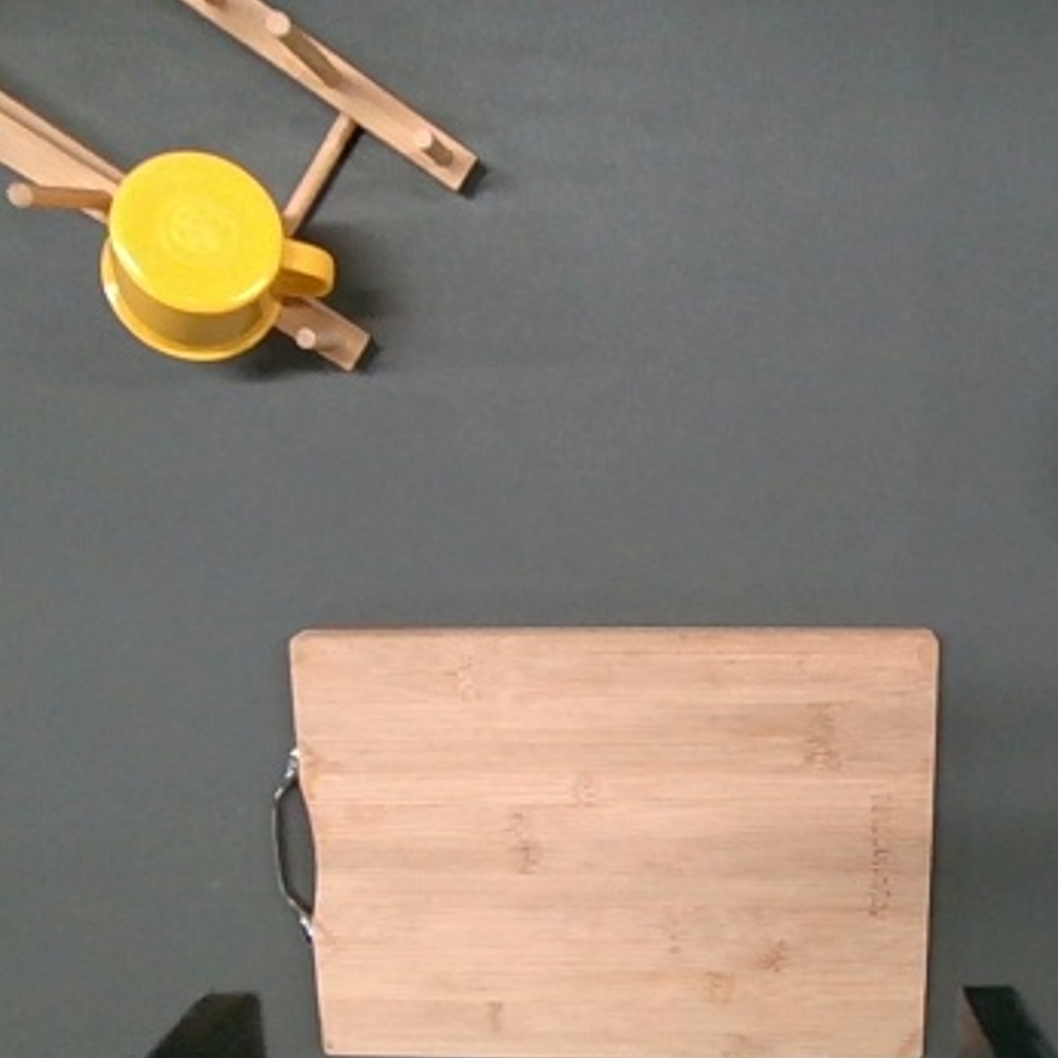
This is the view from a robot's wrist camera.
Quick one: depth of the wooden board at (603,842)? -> The camera is 62.6 cm from the wooden board at (603,842).
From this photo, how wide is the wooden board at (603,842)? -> I'd say 32.4 cm.
